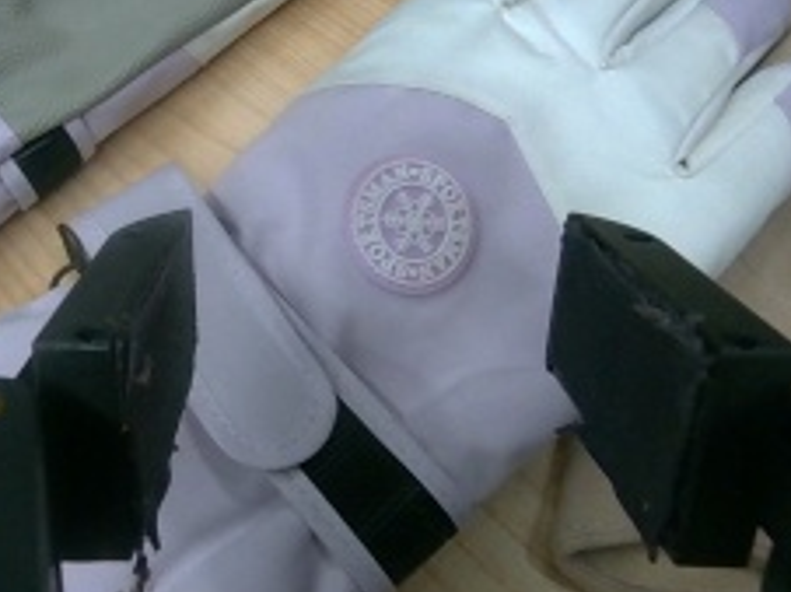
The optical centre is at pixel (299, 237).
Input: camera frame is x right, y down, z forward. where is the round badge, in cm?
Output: (2.4, -0.2, 16.2)
